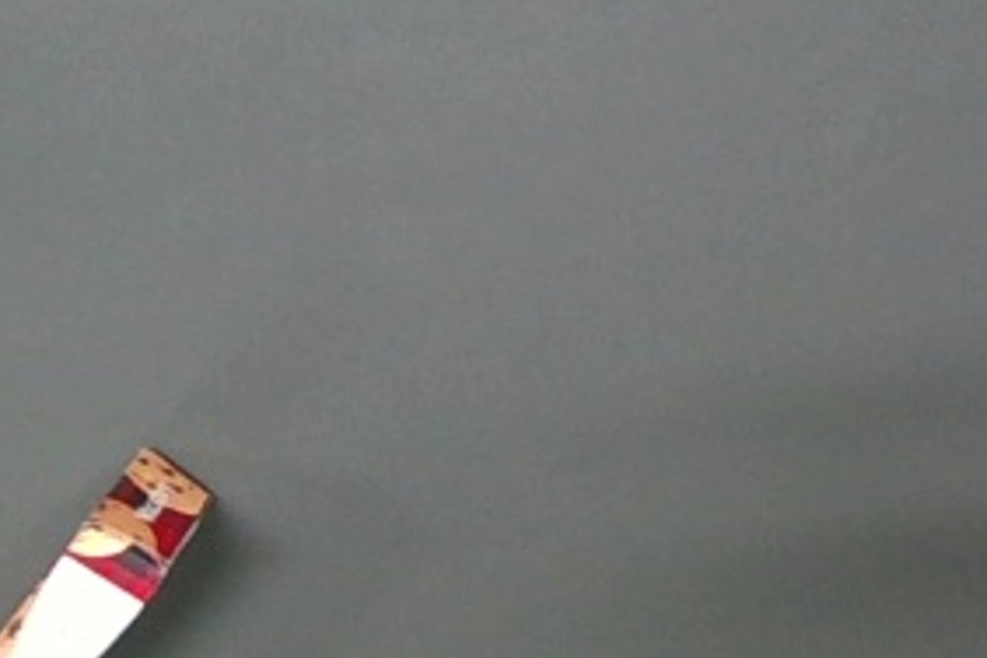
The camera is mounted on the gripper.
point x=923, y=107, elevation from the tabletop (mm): 0
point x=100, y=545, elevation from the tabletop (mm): 75
